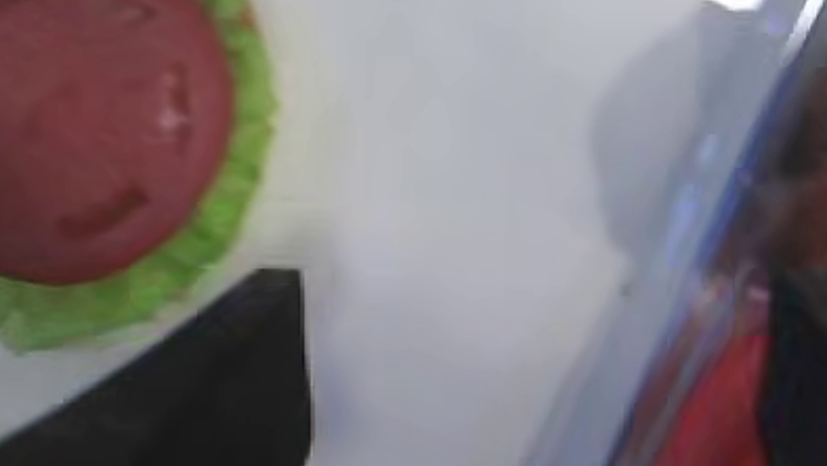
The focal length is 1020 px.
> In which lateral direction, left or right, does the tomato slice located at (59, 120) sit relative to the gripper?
Left, judging by the image.
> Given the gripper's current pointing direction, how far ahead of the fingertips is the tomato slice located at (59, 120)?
Close to 12.3 cm.
